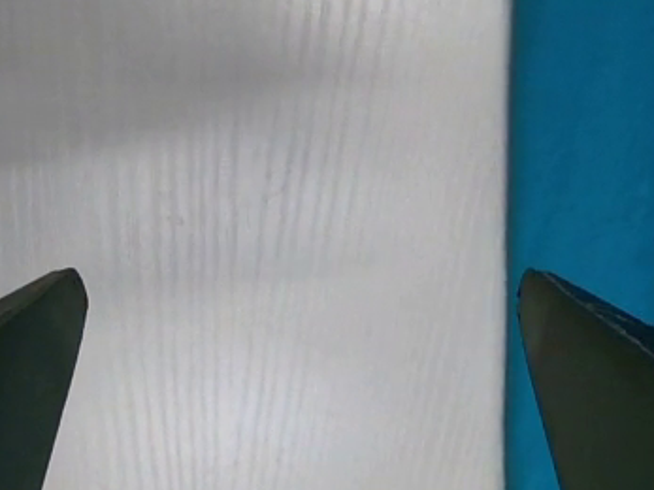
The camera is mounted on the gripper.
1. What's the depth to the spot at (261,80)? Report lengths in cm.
approx. 18 cm
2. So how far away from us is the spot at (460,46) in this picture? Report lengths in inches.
approx. 8 in
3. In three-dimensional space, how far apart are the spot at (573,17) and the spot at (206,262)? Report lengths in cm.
approx. 12 cm
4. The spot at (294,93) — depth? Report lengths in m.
approx. 0.18 m
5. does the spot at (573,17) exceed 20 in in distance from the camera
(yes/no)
no
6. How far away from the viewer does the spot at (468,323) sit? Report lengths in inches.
approx. 9 in
